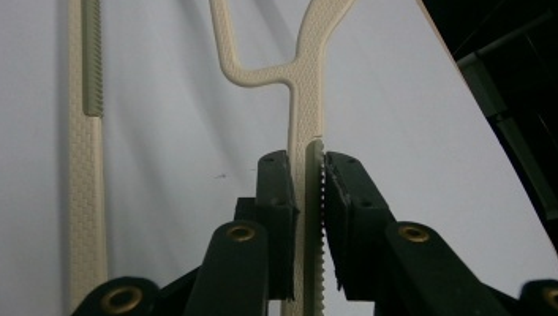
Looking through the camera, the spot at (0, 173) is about 11 centimeters away.
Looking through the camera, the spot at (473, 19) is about 161 centimeters away.
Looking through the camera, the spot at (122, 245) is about 12 centimeters away.
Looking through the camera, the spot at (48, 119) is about 12 centimeters away.
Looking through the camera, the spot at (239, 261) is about 6 centimeters away.
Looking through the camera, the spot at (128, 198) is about 13 centimeters away.
